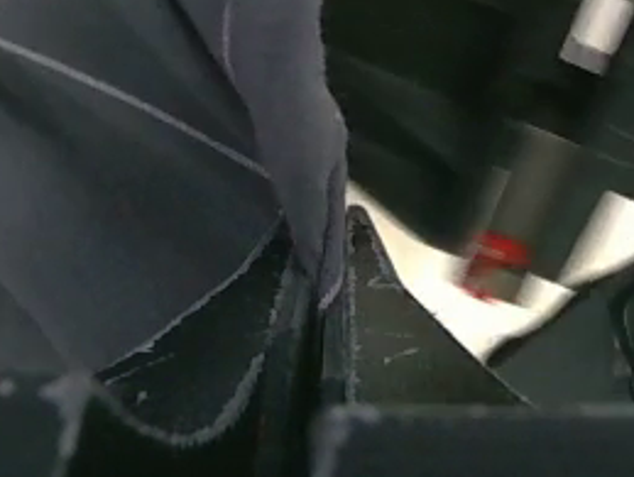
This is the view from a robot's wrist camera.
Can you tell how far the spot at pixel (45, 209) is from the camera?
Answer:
21.7 cm
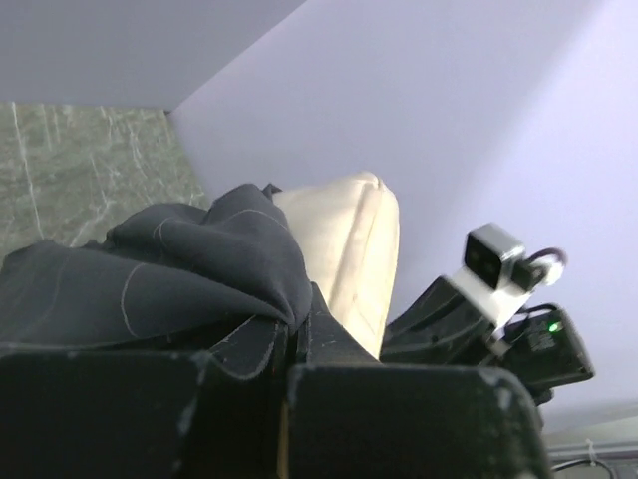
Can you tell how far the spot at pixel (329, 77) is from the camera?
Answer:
77.4 cm
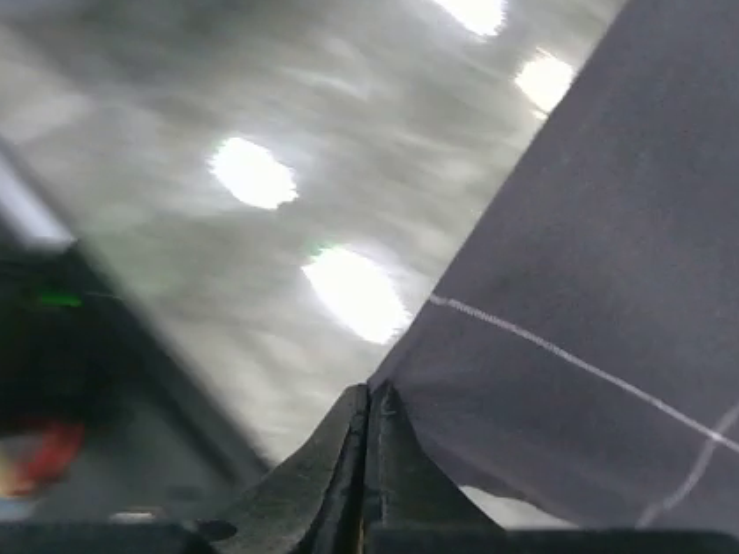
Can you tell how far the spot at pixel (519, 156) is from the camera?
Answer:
23.5 cm
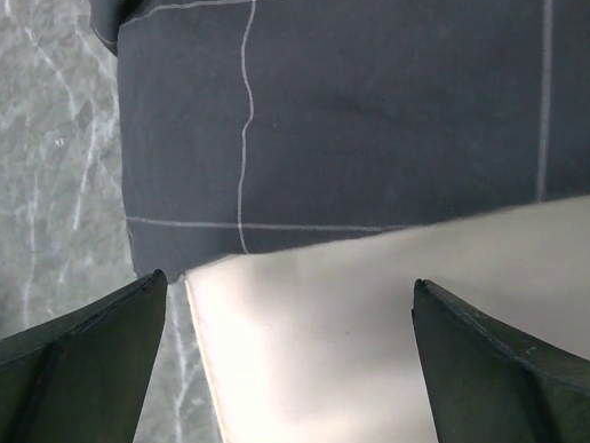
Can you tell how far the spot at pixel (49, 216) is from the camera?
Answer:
34.5 cm
